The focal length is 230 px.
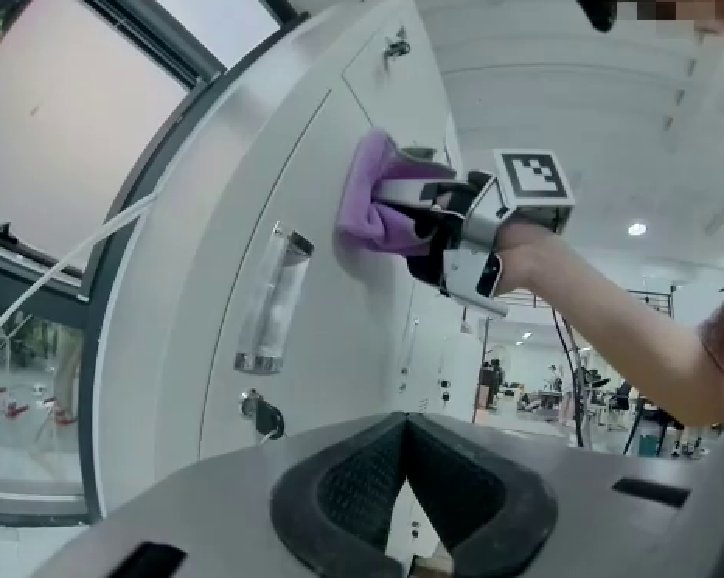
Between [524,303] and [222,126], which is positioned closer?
[222,126]

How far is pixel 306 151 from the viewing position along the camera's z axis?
180 mm

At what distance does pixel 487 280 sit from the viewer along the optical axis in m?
0.187

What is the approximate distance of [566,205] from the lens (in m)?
0.147

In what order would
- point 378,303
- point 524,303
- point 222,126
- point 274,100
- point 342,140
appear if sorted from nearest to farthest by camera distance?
point 222,126 → point 274,100 → point 342,140 → point 378,303 → point 524,303

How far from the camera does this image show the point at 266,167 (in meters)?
0.153

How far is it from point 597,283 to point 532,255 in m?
0.074

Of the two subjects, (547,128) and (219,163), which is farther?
(547,128)

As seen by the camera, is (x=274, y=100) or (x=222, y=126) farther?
(x=274, y=100)

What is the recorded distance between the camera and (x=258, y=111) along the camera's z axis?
14.1 cm

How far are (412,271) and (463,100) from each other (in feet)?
5.987

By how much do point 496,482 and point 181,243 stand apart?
0.172 metres

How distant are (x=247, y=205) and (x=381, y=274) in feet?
0.611

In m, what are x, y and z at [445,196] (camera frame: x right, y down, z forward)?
(0.076, -0.088, 0.203)

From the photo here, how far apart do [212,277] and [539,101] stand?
78.92 inches

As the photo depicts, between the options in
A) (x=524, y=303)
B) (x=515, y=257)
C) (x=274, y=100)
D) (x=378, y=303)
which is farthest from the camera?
(x=524, y=303)

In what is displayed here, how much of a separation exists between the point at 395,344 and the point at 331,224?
212 millimetres

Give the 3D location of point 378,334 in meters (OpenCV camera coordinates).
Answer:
(0.021, 0.060, 0.302)

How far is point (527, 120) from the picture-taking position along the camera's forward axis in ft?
4.062

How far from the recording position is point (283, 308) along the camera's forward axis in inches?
6.88

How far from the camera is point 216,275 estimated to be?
132mm

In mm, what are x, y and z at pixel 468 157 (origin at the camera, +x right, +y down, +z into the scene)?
(812, -1062, 1615)

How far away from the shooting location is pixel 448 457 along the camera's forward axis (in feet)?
0.228
